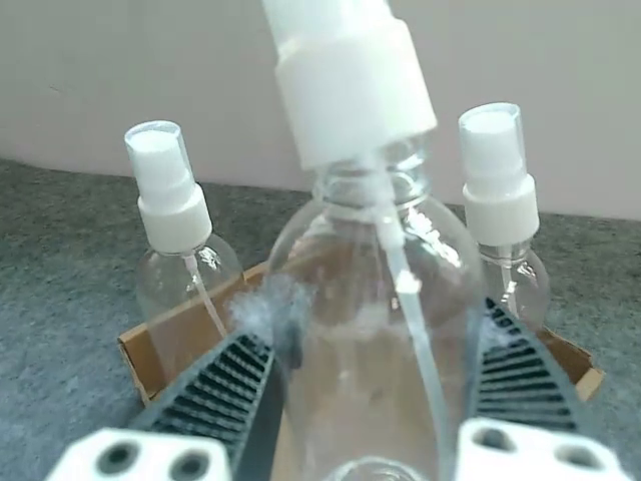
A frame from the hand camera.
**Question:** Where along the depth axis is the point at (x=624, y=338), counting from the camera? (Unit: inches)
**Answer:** about 10.4 in

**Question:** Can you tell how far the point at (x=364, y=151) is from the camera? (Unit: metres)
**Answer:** about 0.081 m

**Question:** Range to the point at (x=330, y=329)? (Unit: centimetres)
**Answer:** about 9.9 cm

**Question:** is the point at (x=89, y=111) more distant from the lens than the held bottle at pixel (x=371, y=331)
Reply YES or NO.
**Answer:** YES

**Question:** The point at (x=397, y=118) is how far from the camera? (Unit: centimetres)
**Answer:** about 7.9 cm

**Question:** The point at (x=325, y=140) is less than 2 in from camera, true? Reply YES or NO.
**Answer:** NO

